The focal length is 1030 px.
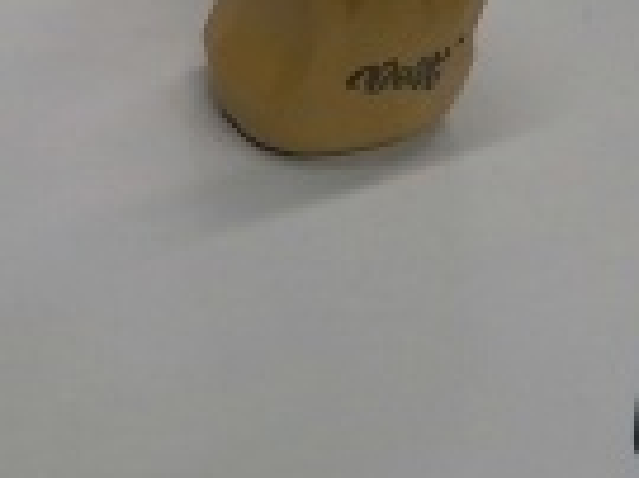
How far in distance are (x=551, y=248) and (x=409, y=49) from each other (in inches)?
2.85

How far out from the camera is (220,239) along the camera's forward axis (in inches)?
11.83

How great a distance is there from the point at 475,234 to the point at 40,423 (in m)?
0.144

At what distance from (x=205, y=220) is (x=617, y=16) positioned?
205mm

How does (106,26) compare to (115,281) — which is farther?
(106,26)

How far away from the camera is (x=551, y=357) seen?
11.50 inches

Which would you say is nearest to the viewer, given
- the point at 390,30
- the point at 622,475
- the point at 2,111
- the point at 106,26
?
the point at 622,475

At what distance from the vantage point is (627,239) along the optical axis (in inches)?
13.09

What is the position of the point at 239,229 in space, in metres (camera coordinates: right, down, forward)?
(-0.024, -0.003, 0.305)

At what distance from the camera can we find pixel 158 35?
36.9 cm

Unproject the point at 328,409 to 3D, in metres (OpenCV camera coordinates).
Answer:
(0.001, 0.043, 0.265)

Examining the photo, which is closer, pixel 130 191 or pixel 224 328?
pixel 224 328

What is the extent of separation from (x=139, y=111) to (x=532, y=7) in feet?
0.559

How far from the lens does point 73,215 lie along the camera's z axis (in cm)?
29.6

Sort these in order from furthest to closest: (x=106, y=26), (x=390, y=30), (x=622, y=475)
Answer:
1. (x=106, y=26)
2. (x=390, y=30)
3. (x=622, y=475)

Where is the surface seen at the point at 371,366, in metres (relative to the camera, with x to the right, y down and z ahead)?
(0.012, 0.033, 0.278)

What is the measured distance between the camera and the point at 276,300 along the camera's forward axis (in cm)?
28.8

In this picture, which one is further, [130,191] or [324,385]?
[130,191]

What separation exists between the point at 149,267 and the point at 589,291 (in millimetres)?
125

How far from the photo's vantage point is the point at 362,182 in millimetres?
330

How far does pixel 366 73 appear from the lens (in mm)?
310

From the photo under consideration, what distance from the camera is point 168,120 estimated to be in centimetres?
33.5

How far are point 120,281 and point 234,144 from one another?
0.071 m
